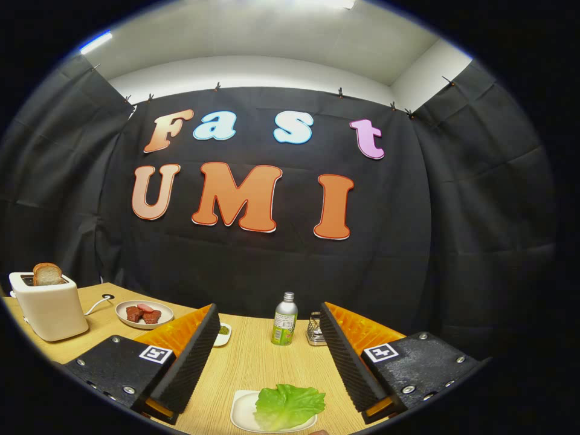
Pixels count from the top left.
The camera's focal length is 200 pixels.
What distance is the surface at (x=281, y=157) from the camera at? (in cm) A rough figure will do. 86 centimetres
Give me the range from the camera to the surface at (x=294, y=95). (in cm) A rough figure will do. 93 centimetres
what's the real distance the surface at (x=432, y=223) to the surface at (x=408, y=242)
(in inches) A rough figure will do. 8 inches
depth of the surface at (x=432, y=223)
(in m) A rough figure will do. 0.81 metres
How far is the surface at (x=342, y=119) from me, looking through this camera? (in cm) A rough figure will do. 90 centimetres
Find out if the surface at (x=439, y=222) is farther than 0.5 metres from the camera yep
